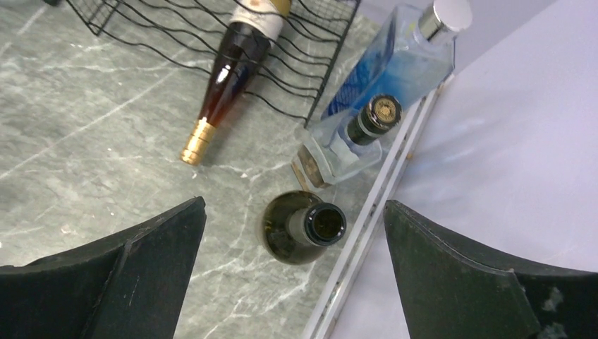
What is the separation between the fingertips and the dark wine bottle near (302, 226)? No need to be exact. Say it as you would aloud.
Answer:
sixty-three millimetres
Which way should I jog the tool to line it up with the blue bottle near (405, 63), left or right?
Answer:
right
Forward gap along the approach axis between gripper tips and the blue bottle near (405, 63)? No need to be exact. Say it as you would aloud.
Answer:
one hundred fifty-nine millimetres
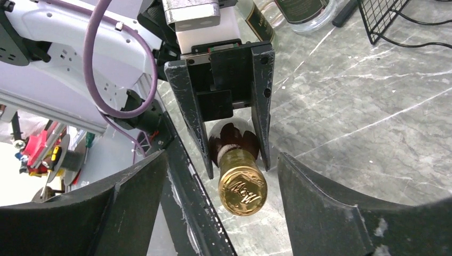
What is the separation between the fingertips and the wine bottle near (226, 138)? No need to be exact. Say it as you would aloud.
Answer:
eighty-six millimetres
